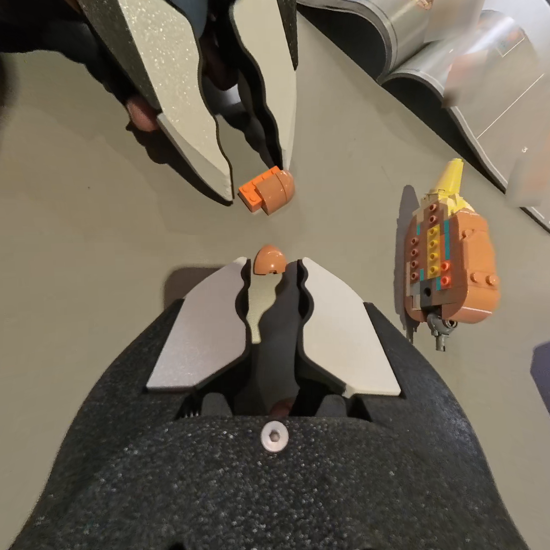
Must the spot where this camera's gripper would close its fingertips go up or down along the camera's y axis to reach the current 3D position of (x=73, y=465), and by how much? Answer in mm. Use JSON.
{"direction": "down", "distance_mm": 48}

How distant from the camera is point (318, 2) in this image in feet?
0.636

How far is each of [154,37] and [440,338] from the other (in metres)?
0.201

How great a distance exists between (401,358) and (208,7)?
0.639 feet

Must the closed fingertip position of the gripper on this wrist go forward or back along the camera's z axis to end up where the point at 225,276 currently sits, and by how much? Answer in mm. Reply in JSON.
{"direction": "back", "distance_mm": 36}

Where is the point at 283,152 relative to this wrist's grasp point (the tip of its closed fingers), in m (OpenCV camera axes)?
(0.006, -0.070, 0.004)

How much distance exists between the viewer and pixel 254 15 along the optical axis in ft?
0.371

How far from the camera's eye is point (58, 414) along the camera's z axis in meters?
0.122

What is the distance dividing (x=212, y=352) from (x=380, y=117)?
223mm

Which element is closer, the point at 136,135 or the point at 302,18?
the point at 136,135

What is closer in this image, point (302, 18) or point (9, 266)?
point (9, 266)

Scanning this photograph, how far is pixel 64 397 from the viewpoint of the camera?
12.4 cm

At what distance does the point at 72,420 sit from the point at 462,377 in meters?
0.230

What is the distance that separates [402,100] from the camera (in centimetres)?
19.8

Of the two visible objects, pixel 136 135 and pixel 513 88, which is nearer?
pixel 136 135

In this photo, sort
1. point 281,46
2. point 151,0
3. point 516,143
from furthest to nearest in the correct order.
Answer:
point 516,143
point 281,46
point 151,0

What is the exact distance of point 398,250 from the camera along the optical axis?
165mm

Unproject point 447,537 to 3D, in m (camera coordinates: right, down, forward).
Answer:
(0.029, 0.044, 0.038)

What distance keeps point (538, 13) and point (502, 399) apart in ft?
1.282

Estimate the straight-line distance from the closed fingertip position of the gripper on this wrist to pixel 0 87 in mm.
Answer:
230

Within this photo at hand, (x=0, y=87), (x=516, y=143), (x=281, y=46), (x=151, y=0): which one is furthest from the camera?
(x=516, y=143)

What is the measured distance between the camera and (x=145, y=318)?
0.138 meters

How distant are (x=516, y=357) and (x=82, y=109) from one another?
34.7 cm

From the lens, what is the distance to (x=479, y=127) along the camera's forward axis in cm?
18.2

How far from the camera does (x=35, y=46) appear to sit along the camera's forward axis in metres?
0.172

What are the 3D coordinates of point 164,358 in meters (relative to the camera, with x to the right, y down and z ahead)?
(-0.034, 0.025, 0.070)

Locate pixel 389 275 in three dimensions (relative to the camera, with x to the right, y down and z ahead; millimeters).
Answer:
(79, 0, 160)
